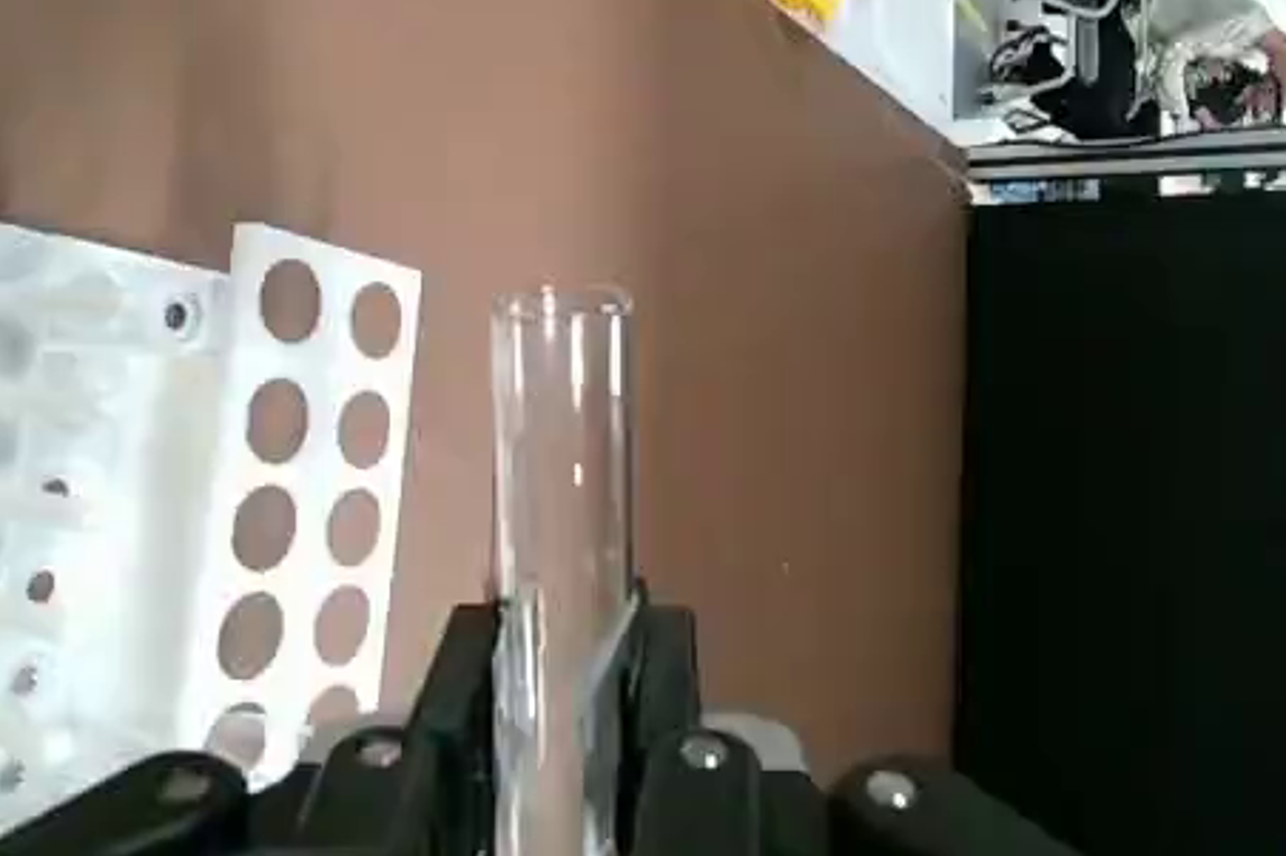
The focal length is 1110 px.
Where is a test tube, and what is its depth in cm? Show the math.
Pixel: (556, 342)
Edges: (502, 631), (624, 631)
Size in pixels = 624 - 502 = 122 px
Physical size: about 1.6 cm
Distance from the camera = focal length * physical size / size in pixels = 1110 * 1.6 / 122 = 14.6 cm
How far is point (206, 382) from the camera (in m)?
0.380
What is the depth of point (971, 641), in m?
1.312
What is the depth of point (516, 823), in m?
0.143
